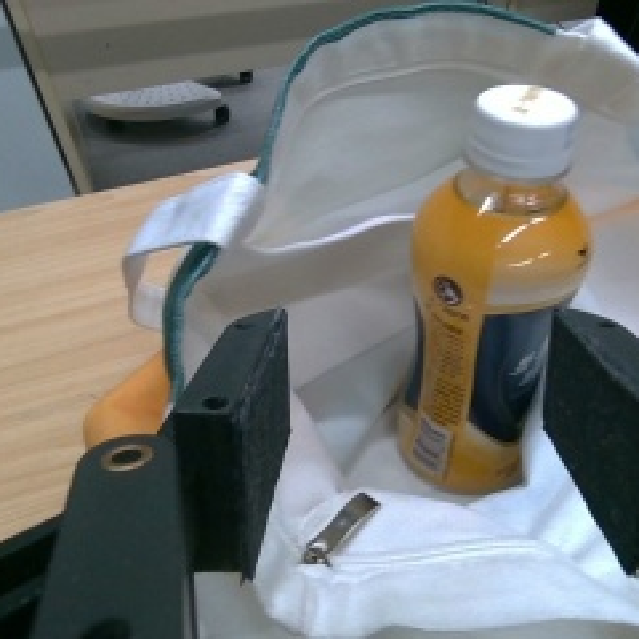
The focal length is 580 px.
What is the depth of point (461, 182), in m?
0.18
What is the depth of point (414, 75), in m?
0.21
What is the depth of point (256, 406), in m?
0.08
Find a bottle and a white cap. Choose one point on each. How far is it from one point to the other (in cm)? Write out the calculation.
Bottle: pixel (501, 235), depth: about 17.7 cm
White cap: pixel (525, 115), depth: about 16.1 cm
Gap across the image: about 3.1 cm
Depth gap = 17.7 - 16.1 = 1.6 cm
Total distance = sqrt(gap across the image^2 + depth gap^2) = sqrt(3.1^2 + 1.6^2) = 3.5 cm
